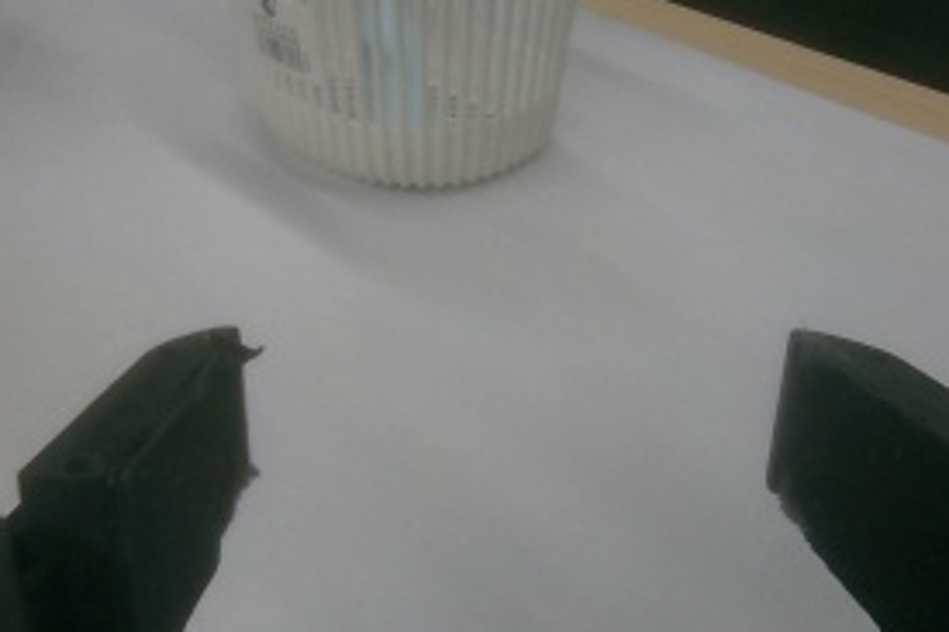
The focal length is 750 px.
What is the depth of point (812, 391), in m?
0.09
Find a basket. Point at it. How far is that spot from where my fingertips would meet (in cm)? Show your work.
Where the fingertips would meet: at (499, 378), depth ≈ 11.2 cm
Basket: at (402, 36), depth ≈ 26.1 cm
Forward = object depth - fingertip depth = 26.1 - 11.2 = 14.9 cm
Right of the fingertips ≈ -2.2 cm
Down from the fingertips ≈ -10.9 cm
Distance = sqrt(forward^2 + right^2 + down^2) = sqrt(14.9^2 + (-2.2)^2 + (-10.9)^2) = 18.6 cm
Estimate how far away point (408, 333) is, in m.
0.26
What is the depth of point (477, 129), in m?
0.29
